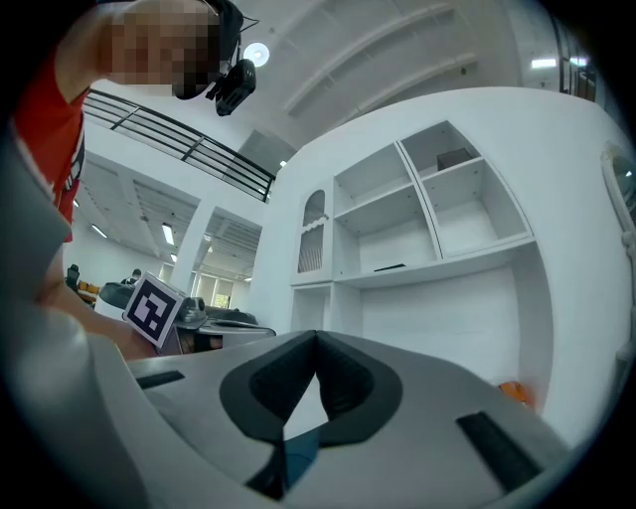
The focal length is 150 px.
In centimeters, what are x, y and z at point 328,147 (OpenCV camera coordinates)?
(10.8, -127.5, 156.7)

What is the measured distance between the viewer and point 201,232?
152.3cm

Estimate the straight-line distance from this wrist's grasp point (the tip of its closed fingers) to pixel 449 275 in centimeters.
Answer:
60.7

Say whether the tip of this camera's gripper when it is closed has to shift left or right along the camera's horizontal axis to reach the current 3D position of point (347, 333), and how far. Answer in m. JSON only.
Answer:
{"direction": "right", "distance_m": 0.125}

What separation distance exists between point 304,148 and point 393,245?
2.368 metres

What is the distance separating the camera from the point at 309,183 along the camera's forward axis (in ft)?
5.022

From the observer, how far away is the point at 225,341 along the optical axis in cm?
15.5

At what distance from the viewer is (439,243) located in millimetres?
366

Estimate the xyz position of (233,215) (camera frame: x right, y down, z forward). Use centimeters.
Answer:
(-121.8, -55.2, 191.0)

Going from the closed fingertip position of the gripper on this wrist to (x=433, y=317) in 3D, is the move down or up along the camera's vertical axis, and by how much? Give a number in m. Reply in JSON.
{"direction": "down", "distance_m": 0.198}

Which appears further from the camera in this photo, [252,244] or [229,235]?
[252,244]

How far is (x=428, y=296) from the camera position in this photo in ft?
1.719

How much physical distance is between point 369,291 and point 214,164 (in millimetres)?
2921

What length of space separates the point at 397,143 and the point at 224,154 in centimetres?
282.1

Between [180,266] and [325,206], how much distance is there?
167.7cm

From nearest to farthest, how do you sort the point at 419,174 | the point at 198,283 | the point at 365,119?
the point at 419,174
the point at 365,119
the point at 198,283

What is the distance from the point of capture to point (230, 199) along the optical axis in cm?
186.0

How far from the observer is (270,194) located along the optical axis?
257.3cm

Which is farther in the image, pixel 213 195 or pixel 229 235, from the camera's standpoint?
pixel 229 235

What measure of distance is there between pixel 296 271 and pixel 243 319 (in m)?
0.673

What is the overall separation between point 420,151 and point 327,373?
92.3 centimetres

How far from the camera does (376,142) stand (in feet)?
3.331

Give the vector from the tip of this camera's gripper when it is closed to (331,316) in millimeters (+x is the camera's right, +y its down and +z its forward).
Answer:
(53, 187, 444)

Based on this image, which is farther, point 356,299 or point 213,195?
point 213,195

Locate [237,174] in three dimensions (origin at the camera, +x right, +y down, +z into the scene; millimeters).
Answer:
(-1443, -1401, 2253)

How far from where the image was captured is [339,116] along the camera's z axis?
2891 millimetres

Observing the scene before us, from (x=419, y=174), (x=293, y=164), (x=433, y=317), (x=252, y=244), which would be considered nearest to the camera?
(x=433, y=317)
